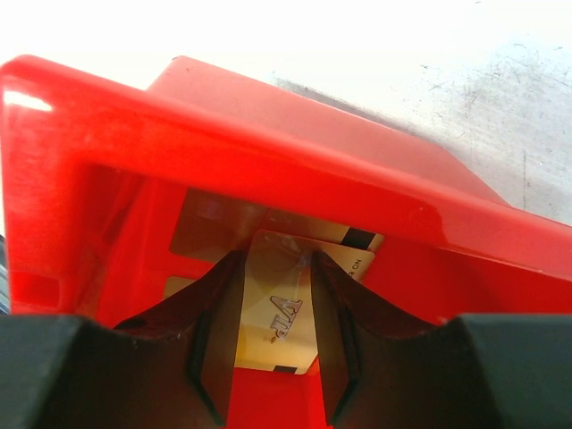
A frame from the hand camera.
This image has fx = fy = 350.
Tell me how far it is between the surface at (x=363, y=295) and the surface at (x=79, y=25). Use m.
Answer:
I get 0.215 metres.
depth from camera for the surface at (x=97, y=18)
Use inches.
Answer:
About 7.5 inches.
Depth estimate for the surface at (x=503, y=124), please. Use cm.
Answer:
Depth: 12.4 centimetres.
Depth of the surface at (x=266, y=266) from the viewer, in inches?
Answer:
5.4 inches from the camera.
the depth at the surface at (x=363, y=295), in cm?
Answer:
About 9.3 centimetres.
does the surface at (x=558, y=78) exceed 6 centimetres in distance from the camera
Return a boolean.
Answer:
True
